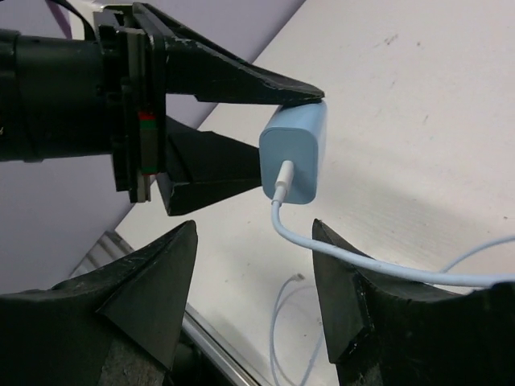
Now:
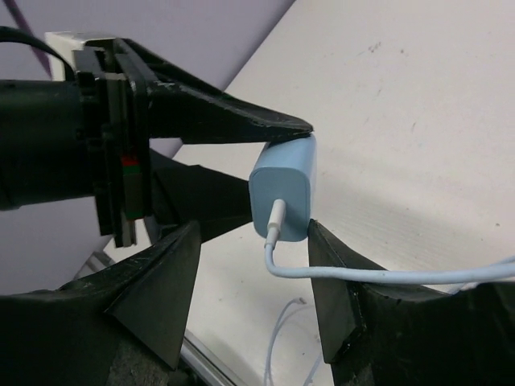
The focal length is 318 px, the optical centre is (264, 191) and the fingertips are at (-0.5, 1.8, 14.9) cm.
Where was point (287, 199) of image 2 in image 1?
[296, 160]
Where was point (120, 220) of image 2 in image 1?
[135, 175]
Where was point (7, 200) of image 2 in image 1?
[32, 151]
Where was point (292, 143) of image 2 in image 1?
[303, 107]
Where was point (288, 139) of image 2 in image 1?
[299, 103]
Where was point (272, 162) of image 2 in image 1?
[282, 124]
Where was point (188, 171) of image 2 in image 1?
[201, 136]
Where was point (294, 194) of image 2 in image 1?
[302, 156]
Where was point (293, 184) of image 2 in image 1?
[302, 146]
